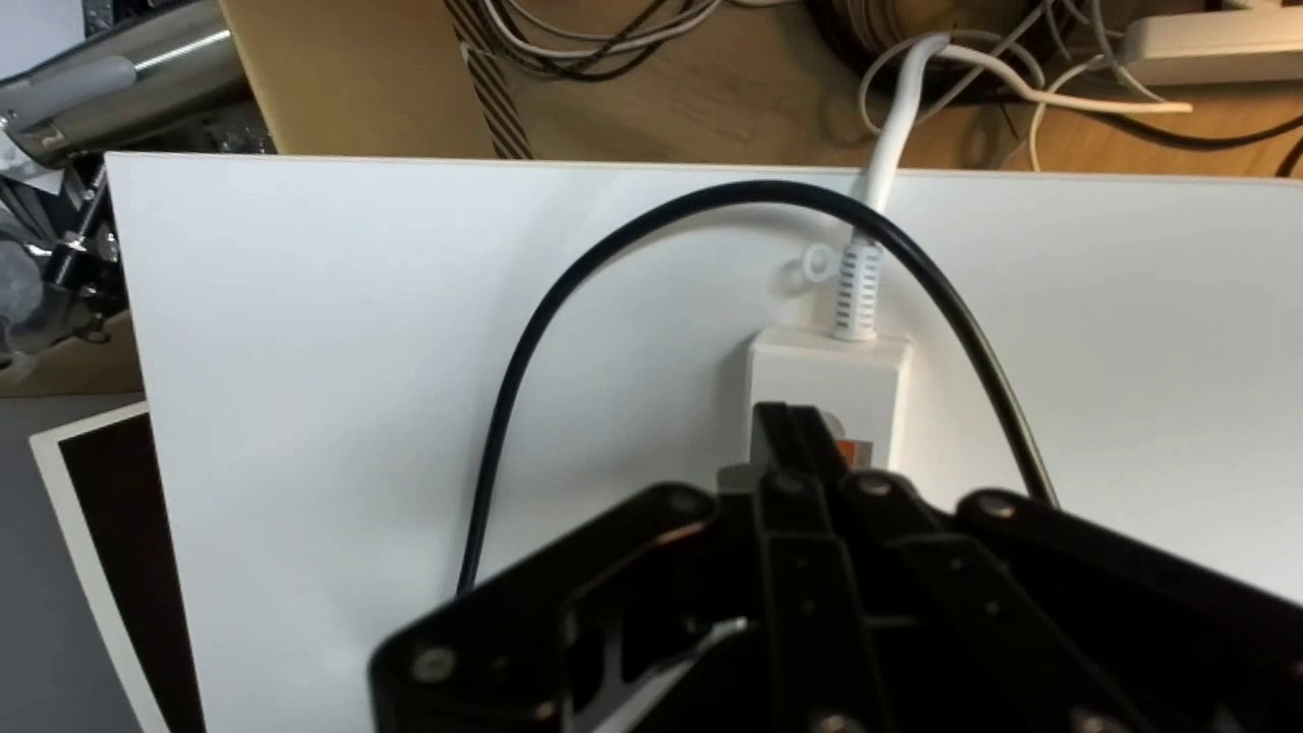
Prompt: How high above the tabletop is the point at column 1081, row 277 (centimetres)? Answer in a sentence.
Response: Its height is 0 cm.

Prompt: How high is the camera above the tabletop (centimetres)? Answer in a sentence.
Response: It's 26 cm up.

